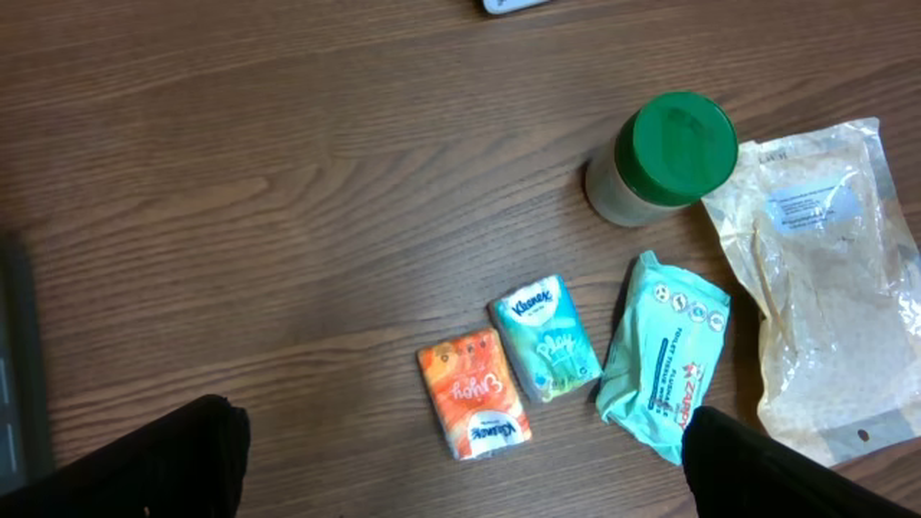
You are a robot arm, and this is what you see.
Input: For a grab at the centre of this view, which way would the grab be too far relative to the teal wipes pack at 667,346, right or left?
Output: left
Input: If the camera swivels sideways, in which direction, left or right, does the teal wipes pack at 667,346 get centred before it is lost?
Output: right
